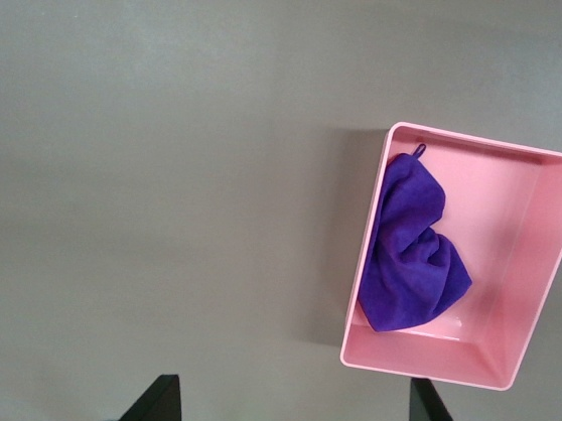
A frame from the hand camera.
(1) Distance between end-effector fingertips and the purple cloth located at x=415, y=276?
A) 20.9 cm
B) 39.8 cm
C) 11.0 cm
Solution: B
